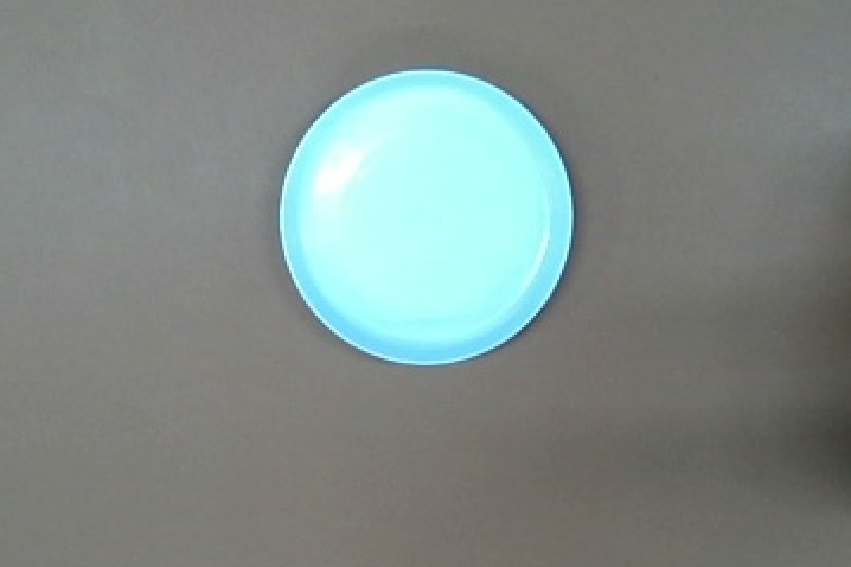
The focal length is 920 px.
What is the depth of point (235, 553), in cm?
63.8
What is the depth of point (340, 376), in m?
0.616
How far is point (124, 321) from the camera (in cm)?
61.8
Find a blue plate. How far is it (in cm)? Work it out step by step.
Pixel: (427, 193)
Edge pixels: (280, 218), (572, 218)
Span in pixels = 572 - 280 = 292 px
Physical span: about 18.5 cm
Distance from the camera = focal length * physical span / span in pixels = 920 * 18.5 / 292 = 58.3 cm
